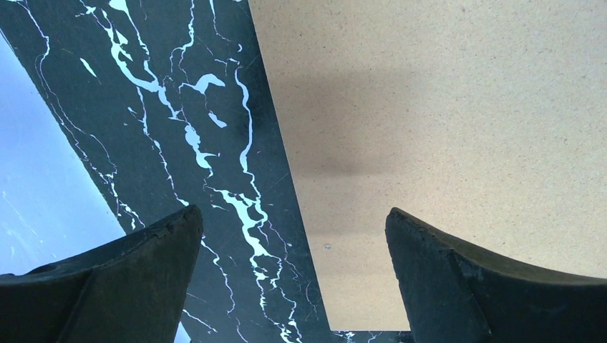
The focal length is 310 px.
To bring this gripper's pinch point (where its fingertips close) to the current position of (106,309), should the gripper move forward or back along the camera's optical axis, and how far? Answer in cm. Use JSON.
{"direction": "back", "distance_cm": 7.4}

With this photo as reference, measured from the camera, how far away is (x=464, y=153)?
160 mm

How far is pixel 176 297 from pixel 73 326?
0.056 m

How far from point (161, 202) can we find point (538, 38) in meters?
0.222

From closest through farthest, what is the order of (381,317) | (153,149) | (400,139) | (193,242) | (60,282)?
(60,282) < (193,242) < (400,139) < (153,149) < (381,317)

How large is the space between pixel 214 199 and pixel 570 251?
0.759 feet

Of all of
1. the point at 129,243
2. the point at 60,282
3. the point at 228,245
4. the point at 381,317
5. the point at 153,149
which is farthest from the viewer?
the point at 381,317

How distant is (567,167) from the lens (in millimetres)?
162

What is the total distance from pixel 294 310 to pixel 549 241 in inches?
7.57

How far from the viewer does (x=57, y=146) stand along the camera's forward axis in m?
0.187

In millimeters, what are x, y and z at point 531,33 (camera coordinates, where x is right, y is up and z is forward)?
(98, 60, 129)

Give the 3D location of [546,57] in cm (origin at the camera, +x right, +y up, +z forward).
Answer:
(10.8, 5.1, 13.3)

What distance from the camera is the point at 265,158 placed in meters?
0.179

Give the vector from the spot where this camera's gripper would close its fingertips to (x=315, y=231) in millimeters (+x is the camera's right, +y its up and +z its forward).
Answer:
(14, -20, 53)

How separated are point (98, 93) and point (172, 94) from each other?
42mm

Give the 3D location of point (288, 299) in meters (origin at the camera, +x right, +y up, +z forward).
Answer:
(-0.008, -0.103, 0.256)

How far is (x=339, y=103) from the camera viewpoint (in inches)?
6.06

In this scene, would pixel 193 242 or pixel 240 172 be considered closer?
pixel 193 242

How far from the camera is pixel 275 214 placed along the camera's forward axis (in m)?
0.203

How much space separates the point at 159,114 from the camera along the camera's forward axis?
169 mm

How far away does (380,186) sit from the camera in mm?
177

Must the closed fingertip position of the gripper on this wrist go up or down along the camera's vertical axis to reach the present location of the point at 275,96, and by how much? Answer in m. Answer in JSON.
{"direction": "up", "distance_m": 0.056}

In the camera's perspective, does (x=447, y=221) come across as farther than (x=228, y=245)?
No

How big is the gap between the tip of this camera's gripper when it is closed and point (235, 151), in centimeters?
5.4

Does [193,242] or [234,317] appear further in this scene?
[234,317]

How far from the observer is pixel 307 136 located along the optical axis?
16.4 cm

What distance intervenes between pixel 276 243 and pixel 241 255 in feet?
0.102
